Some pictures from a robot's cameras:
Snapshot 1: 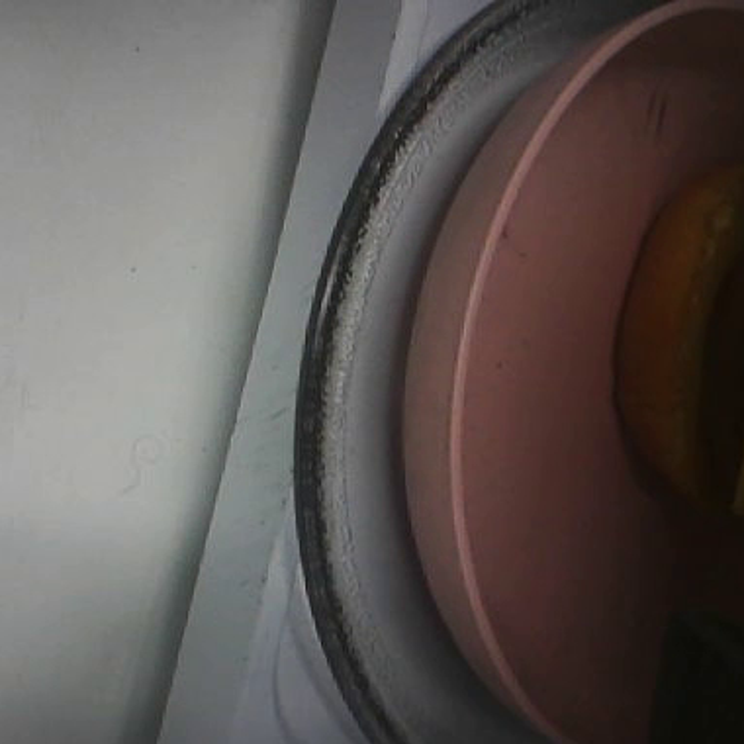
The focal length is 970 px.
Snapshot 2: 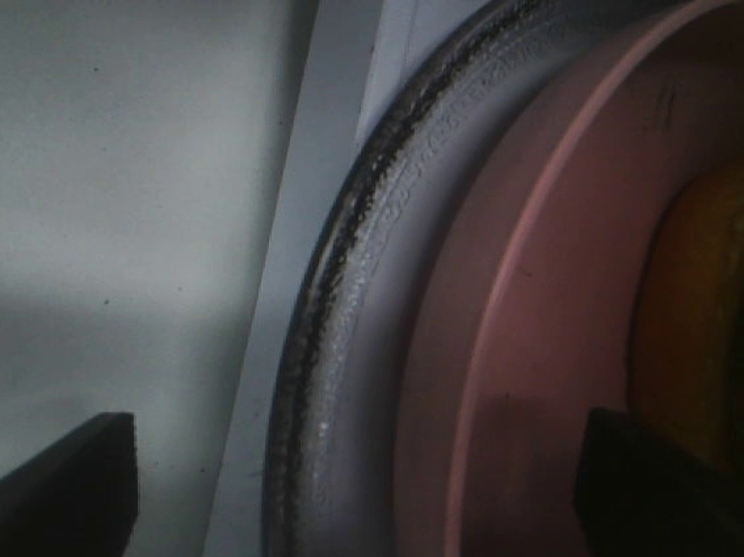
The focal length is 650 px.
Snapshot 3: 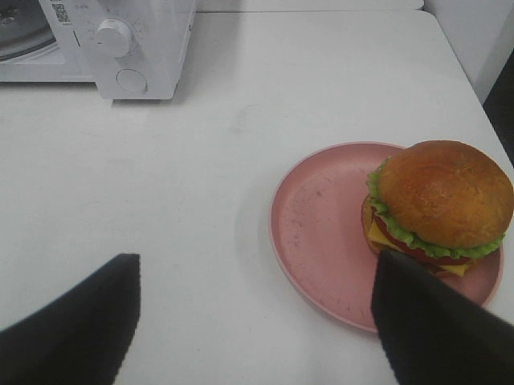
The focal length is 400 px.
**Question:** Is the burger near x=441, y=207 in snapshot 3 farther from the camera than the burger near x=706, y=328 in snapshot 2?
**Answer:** yes

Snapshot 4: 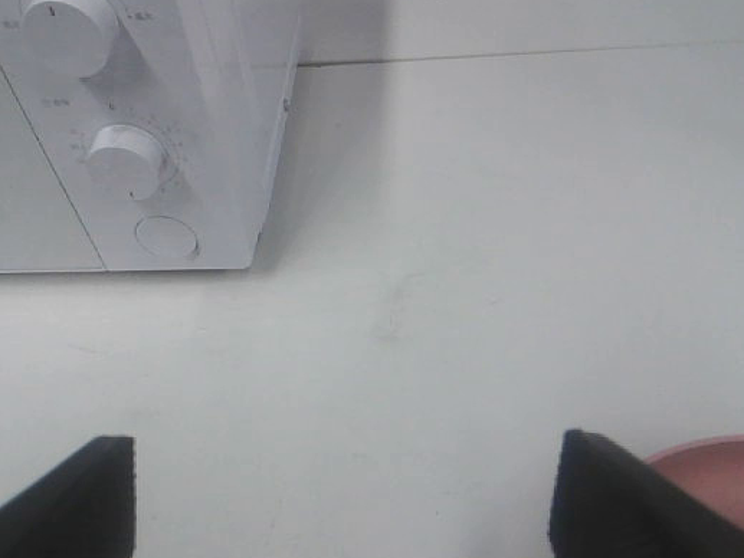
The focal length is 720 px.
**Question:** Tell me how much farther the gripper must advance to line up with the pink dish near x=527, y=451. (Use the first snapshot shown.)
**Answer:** 15.4 centimetres

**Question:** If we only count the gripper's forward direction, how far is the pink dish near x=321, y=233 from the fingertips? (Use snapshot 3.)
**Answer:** 25.0 centimetres

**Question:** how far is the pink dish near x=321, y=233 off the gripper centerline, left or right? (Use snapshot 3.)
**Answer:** 7.0 centimetres right

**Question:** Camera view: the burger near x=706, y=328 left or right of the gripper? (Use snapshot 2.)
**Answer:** right

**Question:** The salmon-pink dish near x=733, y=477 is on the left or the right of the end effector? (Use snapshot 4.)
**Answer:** right

